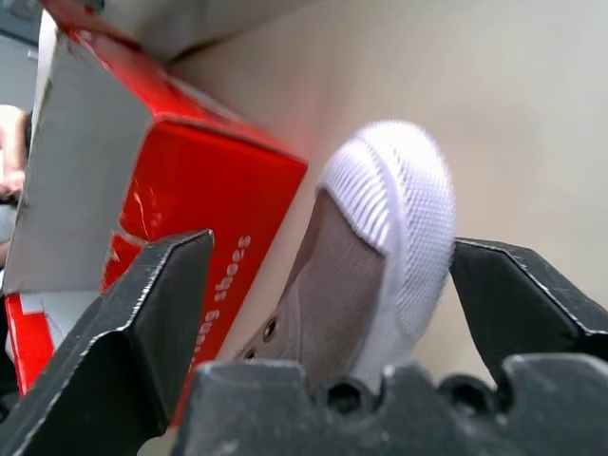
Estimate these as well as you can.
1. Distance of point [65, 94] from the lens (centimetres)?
25.4 centimetres.
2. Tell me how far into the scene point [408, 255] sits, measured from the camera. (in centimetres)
8.6 centimetres.
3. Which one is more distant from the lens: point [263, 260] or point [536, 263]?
Point [263, 260].
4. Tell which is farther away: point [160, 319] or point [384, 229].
Point [384, 229].
